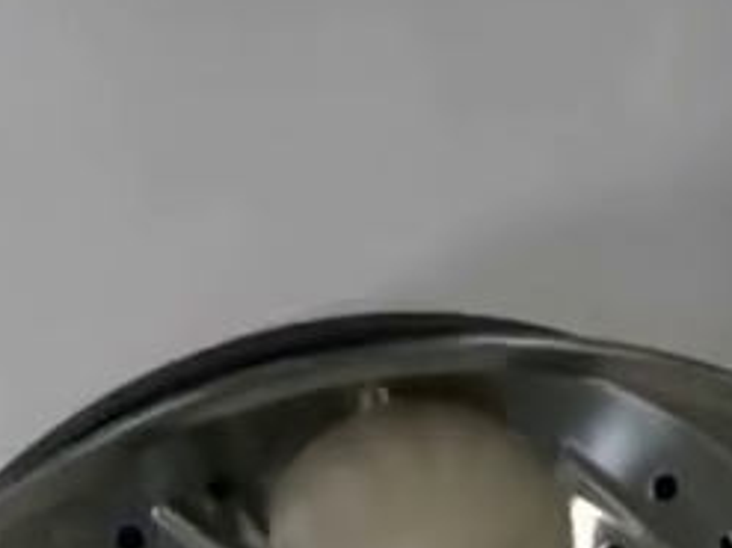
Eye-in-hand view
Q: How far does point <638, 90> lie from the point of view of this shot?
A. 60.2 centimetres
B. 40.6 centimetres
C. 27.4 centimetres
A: B.
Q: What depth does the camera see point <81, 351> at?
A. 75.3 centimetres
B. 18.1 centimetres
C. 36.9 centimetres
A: C.
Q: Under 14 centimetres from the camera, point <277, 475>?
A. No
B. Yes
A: A.
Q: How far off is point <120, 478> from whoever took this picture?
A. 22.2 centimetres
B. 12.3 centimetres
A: A.
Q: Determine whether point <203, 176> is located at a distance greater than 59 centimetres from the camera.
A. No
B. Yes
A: A.
